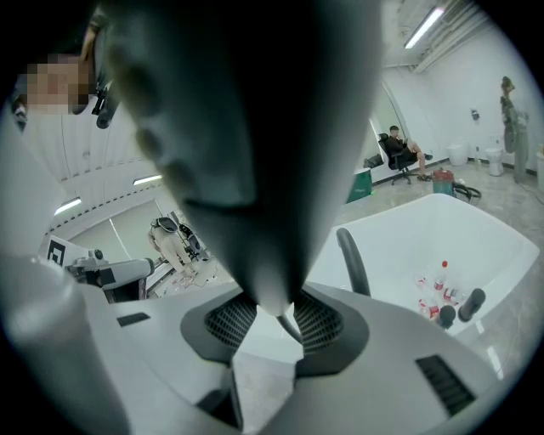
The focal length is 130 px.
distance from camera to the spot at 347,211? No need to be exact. 2326 millimeters
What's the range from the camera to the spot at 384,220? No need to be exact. 719 millimeters
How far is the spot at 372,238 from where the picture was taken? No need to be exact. 767 millimeters
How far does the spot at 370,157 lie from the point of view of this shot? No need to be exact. 2651 millimeters
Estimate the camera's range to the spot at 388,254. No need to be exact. 737 millimeters
